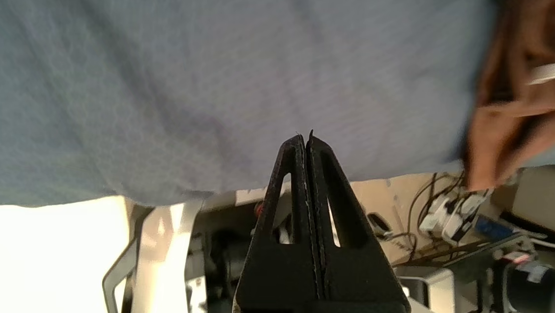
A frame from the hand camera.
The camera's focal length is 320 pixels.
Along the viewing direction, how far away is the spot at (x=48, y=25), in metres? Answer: Estimated at 0.131m.
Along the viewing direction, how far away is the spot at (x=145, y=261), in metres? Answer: Estimated at 0.567m.
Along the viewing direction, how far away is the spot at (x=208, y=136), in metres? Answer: Estimated at 0.198m.
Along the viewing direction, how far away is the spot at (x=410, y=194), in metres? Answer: Estimated at 1.287m.
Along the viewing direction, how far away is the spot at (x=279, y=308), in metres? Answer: Estimated at 0.067m.
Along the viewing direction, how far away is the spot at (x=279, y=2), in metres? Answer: Estimated at 0.191m.
